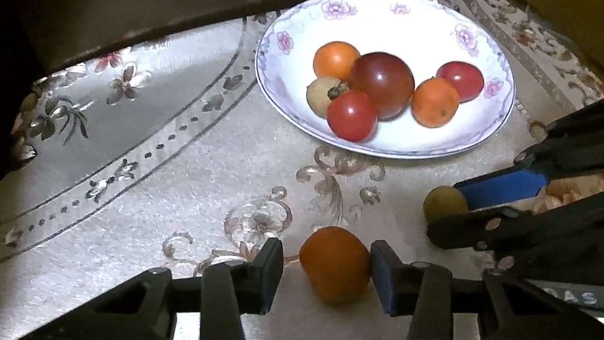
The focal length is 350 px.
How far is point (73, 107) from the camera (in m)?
0.233
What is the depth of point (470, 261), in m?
0.172
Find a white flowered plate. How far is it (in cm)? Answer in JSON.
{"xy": [420, 22], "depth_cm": 26.8}
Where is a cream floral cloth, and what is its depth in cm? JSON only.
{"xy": [144, 141], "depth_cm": 21.5}
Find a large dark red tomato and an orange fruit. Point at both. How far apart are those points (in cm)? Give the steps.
Large dark red tomato: at (383, 83), depth ≈ 19.2 cm
Orange fruit: at (334, 264), depth ≈ 13.4 cm
Offset in the image plane ≈ 9.1 cm
Depth offset = 19.2 − 13.4 = 5.8 cm
Straight-line distance = √(offset in the image plane² + depth offset²) = √(9.1² + 5.8²) = 10.8 cm
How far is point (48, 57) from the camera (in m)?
0.239
